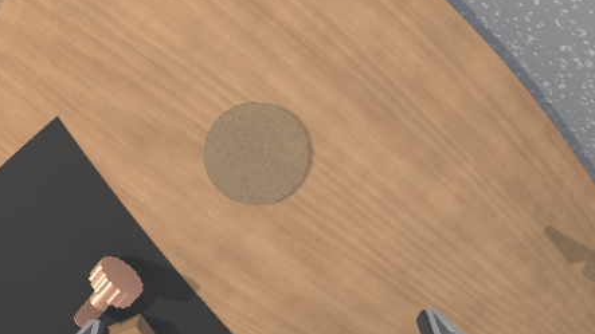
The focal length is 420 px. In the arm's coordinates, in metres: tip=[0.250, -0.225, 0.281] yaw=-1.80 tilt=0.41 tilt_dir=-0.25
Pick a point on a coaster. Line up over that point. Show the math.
Coaster: pixel (255, 153)
Where the gripper would land: (242, 164)
Offset right in the image ≈ 0.012 m
Offset up in the image ≈ 0.010 m
Image right, in the arm's axes = (cos(yaw), sin(yaw)) = (cos(-1.80), sin(-1.80)) = (-0.227, -0.974)
Image up, in the arm's axes = (-sin(yaw), cos(yaw)) = (0.974, -0.227)
Move = offset right · image right + offset up · image up = 0.012 · (-0.227, -0.974) + 0.010 · (0.974, -0.227) = (0.007, -0.014) m
Goal = tip + move = (0.250, -0.225) + (0.007, -0.014) = (0.257, -0.239) m
Distance to move = √(0.007² + (-0.014)²) = 0.016 m
Already lined up (within 0.02 m)? 0.016 < 0.02, so yes
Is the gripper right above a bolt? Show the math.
Bolt: pixel (110, 287)
Where the gripper would land: (242, 164)
Offset right in the image ≈ -0.117 m
Offset up in the image ≈ -0.098 m
Image right, in the arm's axes = (cos(yaw), sin(yaw)) = (cos(-1.80), sin(-1.80)) = (-0.227, -0.974)
Image up, in the arm's axes = (-sin(yaw), cos(yaw)) = (0.974, -0.227)
Move = offset right · image right + offset up · image up = -0.117 · (-0.227, -0.974) + (-0.098) · (0.974, -0.227) = (-0.069, 0.136) m
Goal = tip + move = (0.250, -0.225) + (-0.069, 0.136) = (0.181, -0.089) m
Distance to move = √((-0.069)² + 0.136²) = 0.153 m
Lined up (within 0.02 m)? 0.153 ≥ 0.02, so no
